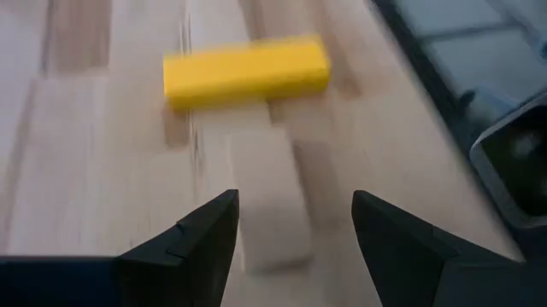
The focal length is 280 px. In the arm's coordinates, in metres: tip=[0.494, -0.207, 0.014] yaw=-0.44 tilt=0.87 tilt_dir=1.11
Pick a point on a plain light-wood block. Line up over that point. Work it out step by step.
Plain light-wood block: pixel (274, 223)
Going straight down, the gripper lands at: (299, 210)
Offset right in the image ≈ -0.010 m
Offset up in the image ≈ -0.005 m
Image right, in the arm's axes = (cos(yaw), sin(yaw)) = (cos(-0.44), sin(-0.44)) = (0.905, -0.426)
Image up, in the arm's axes = (-sin(yaw), cos(yaw)) = (0.426, 0.905)
Move = offset right × image right + offset up × image up = -0.010 × (0.905, -0.426) + (-0.005) × (0.426, 0.905) = (-0.011, 0.000) m
Target = tip + move = (0.494, -0.207) + (-0.011, 0.000) = (0.483, -0.207) m
Length of the move = √((-0.011)² + 0.000²) = 0.011 m
Lined up before the move (within 0.02 m)? 0.011 < 0.02, so yes
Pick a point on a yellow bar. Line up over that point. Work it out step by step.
Yellow bar: pixel (270, 68)
Going straight down, the gripper lands at: (299, 210)
Offset right in the image ≈ -0.013 m
Offset up in the image ≈ 0.081 m
Image right, in the arm's axes = (cos(yaw), sin(yaw)) = (cos(-0.44), sin(-0.44)) = (0.905, -0.426)
Image up, in the arm's axes = (-sin(yaw), cos(yaw)) = (0.426, 0.905)
Move = offset right × image right + offset up × image up = -0.013 × (0.905, -0.426) + 0.081 × (0.426, 0.905) = (0.023, 0.079) m
Target = tip + move = (0.494, -0.207) + (0.023, 0.079) = (0.517, -0.128) m
Length of the move = √(0.023² + 0.079²) = 0.082 m
Lined up before the move (within 0.02 m)? 0.082 ≥ 0.02, so no
